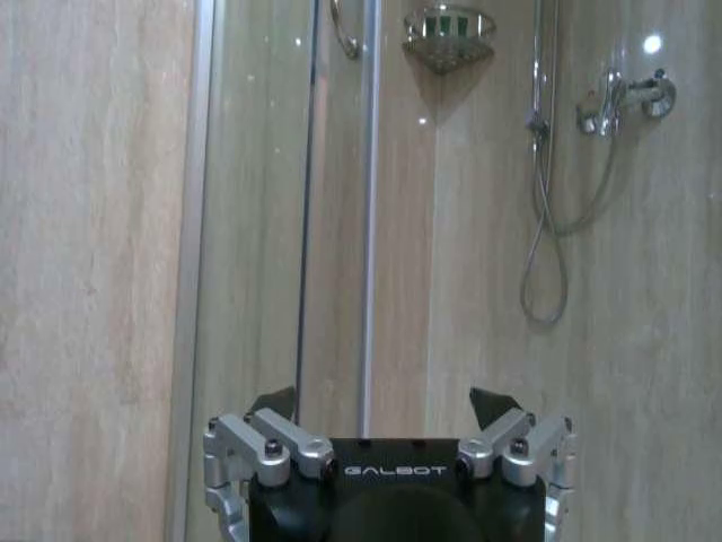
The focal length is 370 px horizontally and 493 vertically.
**Could you estimate how far the point at (72, 127) is from the camera? Report lengths in cm.**
63.9 centimetres

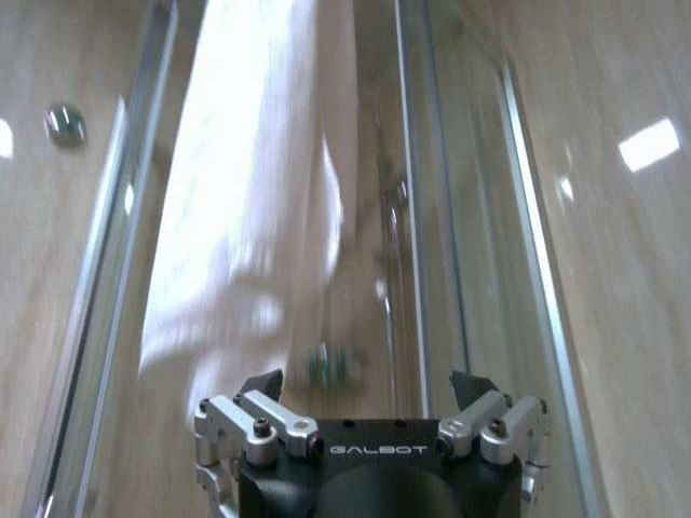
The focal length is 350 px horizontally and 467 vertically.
**Could you estimate how far the point at (644, 196) is from the camera? Report lengths in cm.**
72.9 centimetres

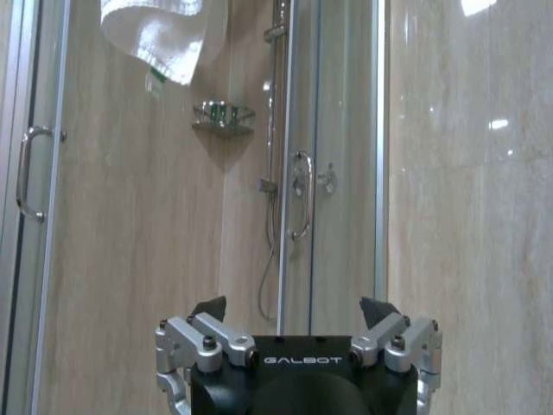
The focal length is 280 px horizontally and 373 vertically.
**Could you estimate how far the point at (417, 93) is from the camera? Report lengths in cm.**
91.3 centimetres

